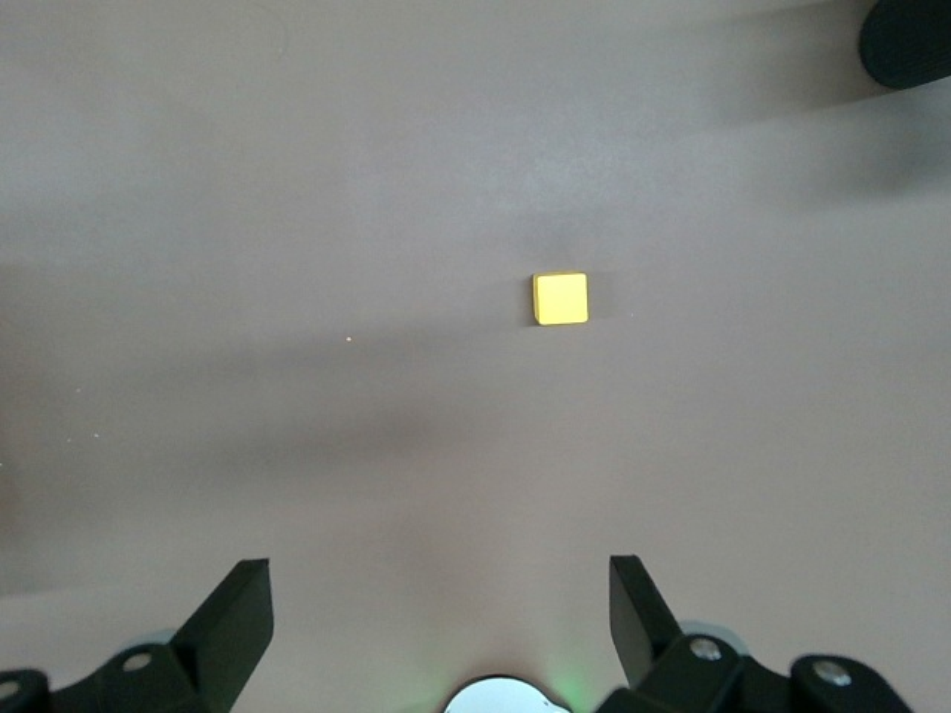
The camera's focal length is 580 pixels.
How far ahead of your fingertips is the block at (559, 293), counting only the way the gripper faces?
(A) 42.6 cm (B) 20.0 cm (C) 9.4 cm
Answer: A
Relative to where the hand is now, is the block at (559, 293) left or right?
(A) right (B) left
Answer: A
